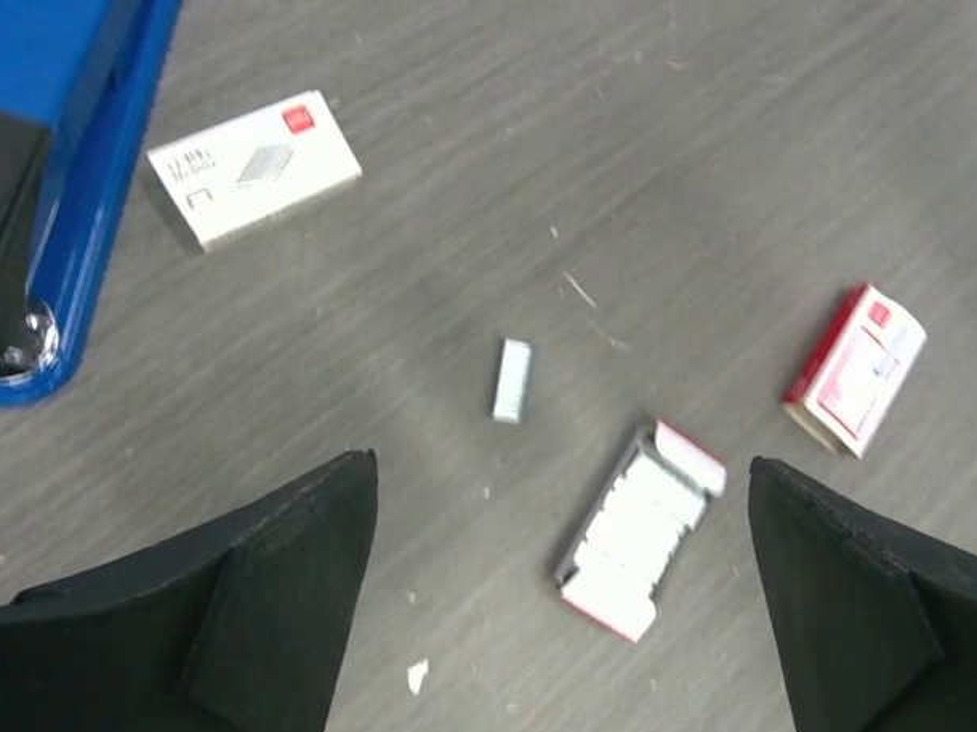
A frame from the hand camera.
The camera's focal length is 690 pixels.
Determine the left-right offset of the small white staple box at [260, 164] from the fingertips.
a: left: 9.7 centimeters b: right: 9.7 centimeters
a
How much more must the gripper move forward for its fingers to be level with the small white staple box at [260, 164]?
a: 11.2 centimeters b: 1.3 centimeters c: 5.5 centimeters d: 2.7 centimeters
a
